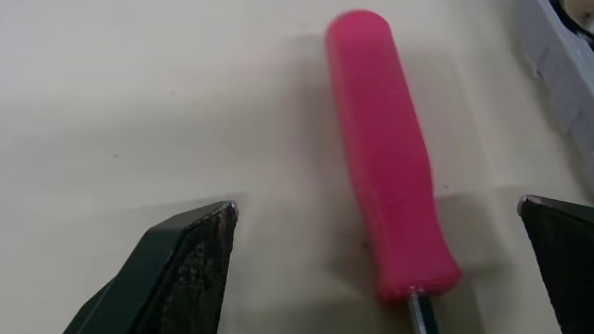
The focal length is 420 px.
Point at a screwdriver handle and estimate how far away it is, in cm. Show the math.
Position in the image: (390, 193)
Edge pixels: (347, 163), (425, 144)
Apparent size = sqrt((425 - 347)**2 + (163 - 144)**2) = 80 px
Real size ~ 2.0 cm
Distance = focal length * real size / apparent size = 420 * 2.0 / 80 = 10.5 cm
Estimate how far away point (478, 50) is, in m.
0.140
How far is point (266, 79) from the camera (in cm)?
12.9
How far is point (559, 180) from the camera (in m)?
0.118
